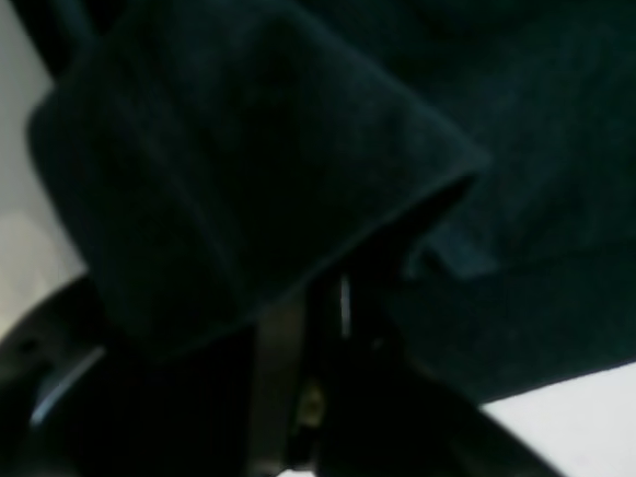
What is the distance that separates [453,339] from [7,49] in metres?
0.103

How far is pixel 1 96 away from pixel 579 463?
139 mm

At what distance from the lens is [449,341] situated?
0.125 meters

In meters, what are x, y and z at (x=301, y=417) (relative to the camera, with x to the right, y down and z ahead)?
(-0.003, 0.029, 0.097)

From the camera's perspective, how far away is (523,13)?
149mm

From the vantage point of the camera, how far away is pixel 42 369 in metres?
0.077

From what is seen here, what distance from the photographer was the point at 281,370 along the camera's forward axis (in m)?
0.094

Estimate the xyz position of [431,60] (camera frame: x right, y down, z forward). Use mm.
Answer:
(24, -38, 140)

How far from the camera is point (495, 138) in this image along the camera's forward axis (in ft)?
0.443

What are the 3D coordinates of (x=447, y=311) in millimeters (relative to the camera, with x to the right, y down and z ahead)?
(25, 15, 127)

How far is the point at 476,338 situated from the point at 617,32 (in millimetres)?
79

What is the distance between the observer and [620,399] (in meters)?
0.137

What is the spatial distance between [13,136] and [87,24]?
25mm

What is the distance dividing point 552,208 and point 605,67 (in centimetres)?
3.8

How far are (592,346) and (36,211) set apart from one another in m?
0.115

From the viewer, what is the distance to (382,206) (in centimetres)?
9.0

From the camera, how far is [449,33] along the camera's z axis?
0.470 feet

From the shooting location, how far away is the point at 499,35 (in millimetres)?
145
